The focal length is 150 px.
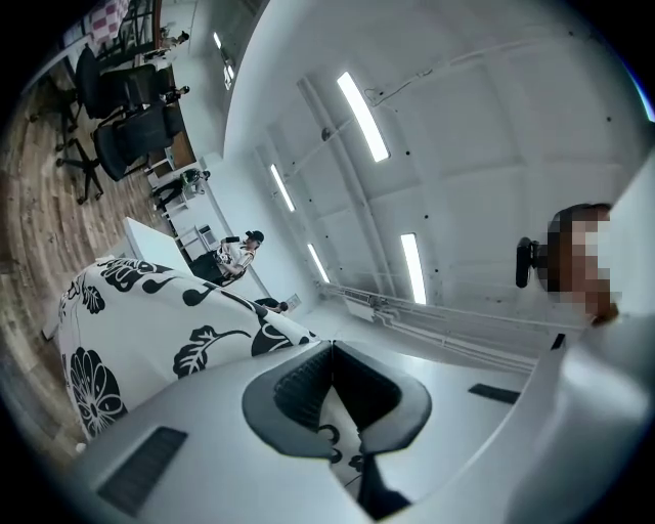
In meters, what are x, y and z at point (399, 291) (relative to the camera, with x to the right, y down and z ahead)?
(1.695, 0.646, 3.577)

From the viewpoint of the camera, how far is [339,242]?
4.07 meters

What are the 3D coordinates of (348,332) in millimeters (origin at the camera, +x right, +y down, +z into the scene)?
(493, 1831, 3996)

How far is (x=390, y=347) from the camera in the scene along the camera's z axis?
3.09 metres

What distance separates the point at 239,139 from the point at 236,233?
8.577 ft

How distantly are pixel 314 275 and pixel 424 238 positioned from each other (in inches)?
150.50

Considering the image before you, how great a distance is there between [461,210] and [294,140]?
3812 mm

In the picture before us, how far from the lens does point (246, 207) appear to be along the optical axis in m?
4.17

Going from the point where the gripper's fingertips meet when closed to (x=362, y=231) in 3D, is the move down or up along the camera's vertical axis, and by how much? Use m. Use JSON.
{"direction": "up", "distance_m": 0.727}

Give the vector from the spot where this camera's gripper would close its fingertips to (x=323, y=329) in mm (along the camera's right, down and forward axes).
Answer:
(-199, 1874, 4326)

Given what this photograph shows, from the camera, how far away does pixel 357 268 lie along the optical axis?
13.354 ft

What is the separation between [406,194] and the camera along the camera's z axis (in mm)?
2357

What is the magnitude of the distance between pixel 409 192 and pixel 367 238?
1.22 meters

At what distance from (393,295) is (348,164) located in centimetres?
304.2

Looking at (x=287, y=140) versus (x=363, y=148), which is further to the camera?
(x=287, y=140)

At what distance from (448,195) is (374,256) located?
1.84 meters

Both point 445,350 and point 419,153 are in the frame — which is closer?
point 419,153

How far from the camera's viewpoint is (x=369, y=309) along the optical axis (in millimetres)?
3605

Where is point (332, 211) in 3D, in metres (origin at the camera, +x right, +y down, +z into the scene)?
(0.044, -1.309, 3.662)

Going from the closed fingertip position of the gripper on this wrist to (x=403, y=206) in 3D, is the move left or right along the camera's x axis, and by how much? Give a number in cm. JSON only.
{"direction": "right", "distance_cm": 129.6}

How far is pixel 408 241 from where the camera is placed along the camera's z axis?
1910 millimetres

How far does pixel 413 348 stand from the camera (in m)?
2.82

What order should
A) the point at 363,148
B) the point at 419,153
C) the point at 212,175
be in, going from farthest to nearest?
the point at 212,175 > the point at 363,148 > the point at 419,153

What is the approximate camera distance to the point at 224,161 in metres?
3.61

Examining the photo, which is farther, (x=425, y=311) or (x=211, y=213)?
(x=211, y=213)

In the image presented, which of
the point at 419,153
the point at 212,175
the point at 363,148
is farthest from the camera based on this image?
the point at 212,175

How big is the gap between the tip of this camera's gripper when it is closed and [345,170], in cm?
318.9
